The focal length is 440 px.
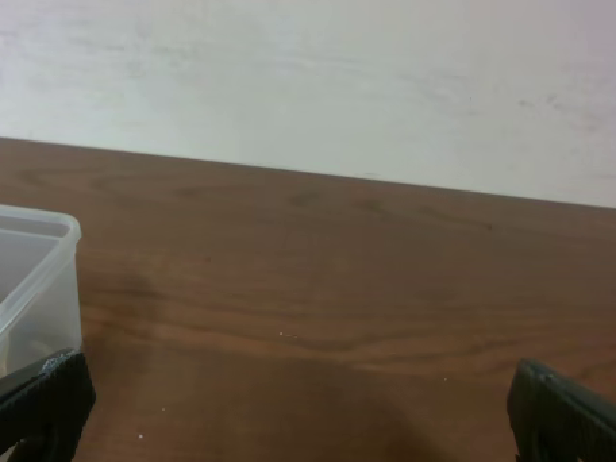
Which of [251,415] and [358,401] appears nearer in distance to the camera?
[251,415]

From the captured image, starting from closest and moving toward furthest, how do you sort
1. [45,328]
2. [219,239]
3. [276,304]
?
[45,328] < [276,304] < [219,239]

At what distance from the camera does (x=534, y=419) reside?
8.6 cm

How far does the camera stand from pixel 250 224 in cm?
48.0

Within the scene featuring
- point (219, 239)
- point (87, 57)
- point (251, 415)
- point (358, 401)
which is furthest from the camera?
point (87, 57)

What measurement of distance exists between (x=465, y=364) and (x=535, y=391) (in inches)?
10.92

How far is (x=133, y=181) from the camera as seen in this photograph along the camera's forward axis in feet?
1.750

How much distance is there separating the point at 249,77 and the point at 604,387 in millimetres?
483

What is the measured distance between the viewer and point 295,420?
281 mm

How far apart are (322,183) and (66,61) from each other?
1.177ft

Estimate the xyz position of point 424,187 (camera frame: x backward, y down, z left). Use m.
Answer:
(-0.625, -0.062, -0.164)

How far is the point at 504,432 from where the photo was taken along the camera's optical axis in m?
0.293

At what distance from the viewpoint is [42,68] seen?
0.539 metres

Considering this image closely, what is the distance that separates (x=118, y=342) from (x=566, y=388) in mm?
307

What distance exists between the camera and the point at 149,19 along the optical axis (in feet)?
1.682

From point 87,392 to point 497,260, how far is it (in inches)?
18.28

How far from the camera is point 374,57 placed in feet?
1.778

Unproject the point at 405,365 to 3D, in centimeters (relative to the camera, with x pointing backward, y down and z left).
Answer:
(-33.3, 10.1, -7.4)

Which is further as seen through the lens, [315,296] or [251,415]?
[315,296]

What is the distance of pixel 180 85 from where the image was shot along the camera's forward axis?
0.554 metres

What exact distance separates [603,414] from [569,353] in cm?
35.1

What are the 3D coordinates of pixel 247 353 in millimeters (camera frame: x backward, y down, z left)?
(-324, 91, 45)

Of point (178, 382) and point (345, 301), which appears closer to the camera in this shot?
point (178, 382)
